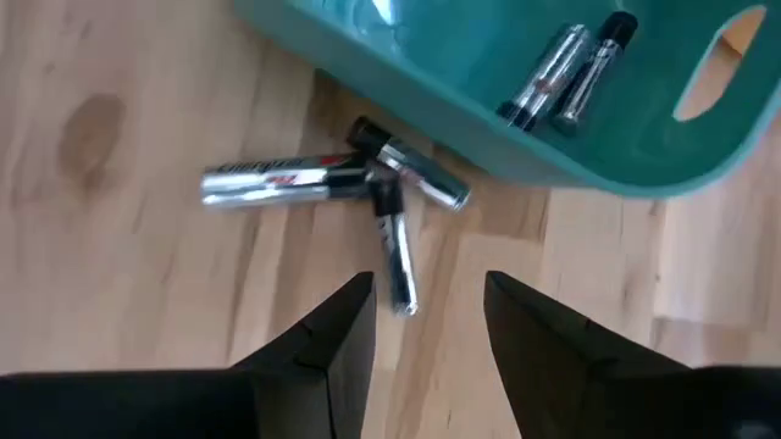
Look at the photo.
Question: Give me the fingertip distance to the slim silver-and-dark battery at pixel (383,188). Give it in centimeters. Answer in a sentence.
Answer: The fingertips are 3.7 cm from the slim silver-and-dark battery at pixel (383,188).

Question: How far are the pincers' tips from the smooth cylindrical battery at pixel (565,55) in centimeters? Answer in a sentence.
Answer: The fingertips are 8.9 cm from the smooth cylindrical battery at pixel (565,55).

Question: If I wanted my jaws lined up with the black-and-silver battery at pixel (323,177), how far would I slide sideways in centimeters? Tell me briefly.
Answer: Approximately 3.3 cm to the left.

Question: How far back from the lens is the black-and-silver battery at pixel (323,177) in centimeters? Answer in a sentence.
Answer: I'd say 12.1 cm.

Question: Is the teal bin at pixel (435,56) less than 3.3 cm from the gripper's fingertips?
Answer: no

Question: In the picture from the camera on the wrist, what's the up/down difference between the black-and-silver battery at pixel (323,177) and the gripper's direction line in centimeters? Tell me briefly.
Answer: Estimate: 2.6 cm up.

